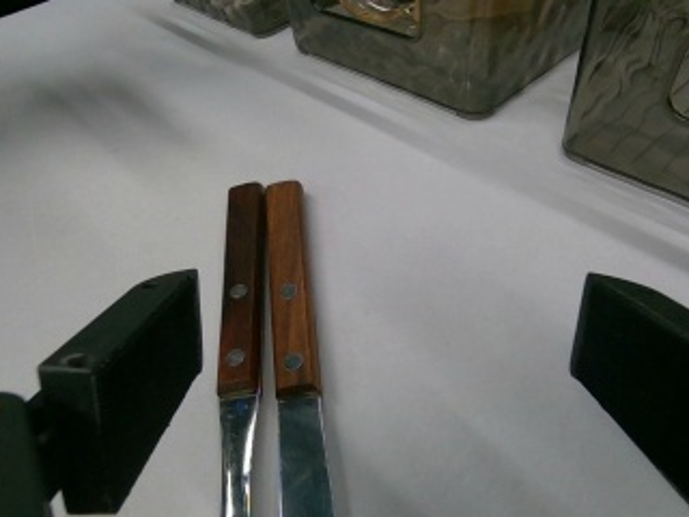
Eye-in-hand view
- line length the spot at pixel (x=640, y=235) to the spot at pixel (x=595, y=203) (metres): 0.020
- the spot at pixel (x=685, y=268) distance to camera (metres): 0.153
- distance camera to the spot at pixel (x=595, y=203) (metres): 0.177
